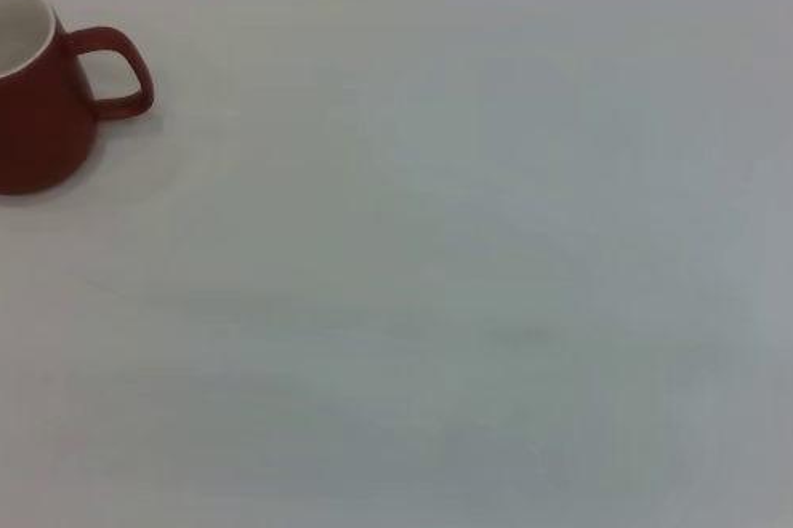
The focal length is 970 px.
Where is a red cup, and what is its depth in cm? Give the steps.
Pixel: (13, 100)
Edge pixels: (44, 0), (44, 189)
Apparent size = 189 - 0 = 189 px
Physical size: about 10.1 cm
Distance from the camera = focal length * physical size / apparent size = 970 * 10.1 / 189 = 51.8 cm
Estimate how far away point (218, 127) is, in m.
0.596
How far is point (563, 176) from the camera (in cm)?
59.3
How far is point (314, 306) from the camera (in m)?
0.536
